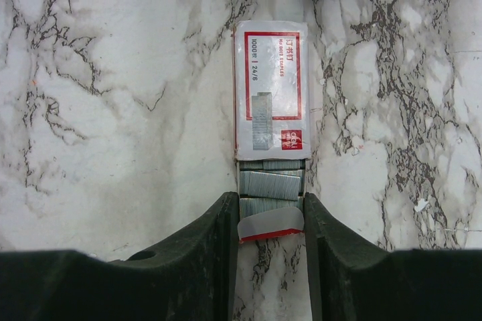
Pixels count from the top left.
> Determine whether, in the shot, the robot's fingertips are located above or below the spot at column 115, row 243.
above
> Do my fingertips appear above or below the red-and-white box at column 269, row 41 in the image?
below
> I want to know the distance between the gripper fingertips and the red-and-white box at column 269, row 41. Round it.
0.08 m
